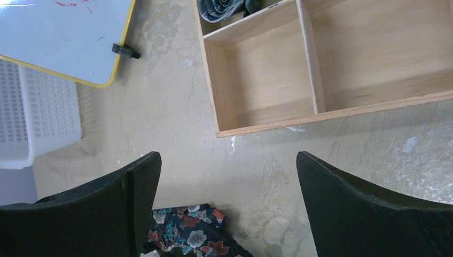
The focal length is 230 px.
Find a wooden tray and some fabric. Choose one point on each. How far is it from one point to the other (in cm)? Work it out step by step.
Wooden tray: at (320, 60), depth ≈ 24.2 cm
Fabric: at (216, 10), depth ≈ 24.1 cm
Difference across the image ≈ 12.1 cm
Depth difference = 24.2 - 24.1 = 0.1 cm
Distance = sqrt(difference across the image^2 + depth difference^2) = sqrt(12.1^2 + 0.1^2) = 12.1 cm
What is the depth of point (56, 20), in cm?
33.3
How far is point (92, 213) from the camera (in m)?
0.076
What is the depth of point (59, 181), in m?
0.574
